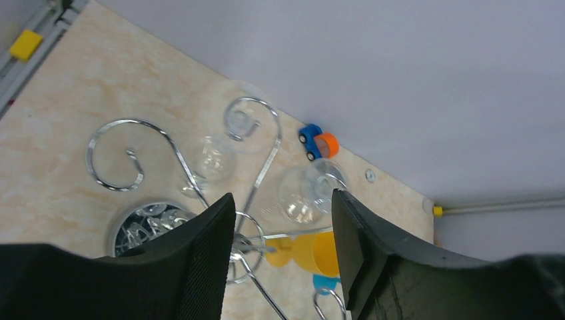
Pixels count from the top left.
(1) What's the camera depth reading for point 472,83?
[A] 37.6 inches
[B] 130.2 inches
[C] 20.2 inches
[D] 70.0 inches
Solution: C
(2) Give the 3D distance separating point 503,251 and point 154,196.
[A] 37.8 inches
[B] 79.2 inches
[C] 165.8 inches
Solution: A
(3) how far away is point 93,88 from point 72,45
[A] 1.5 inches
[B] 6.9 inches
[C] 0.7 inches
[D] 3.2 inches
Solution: D
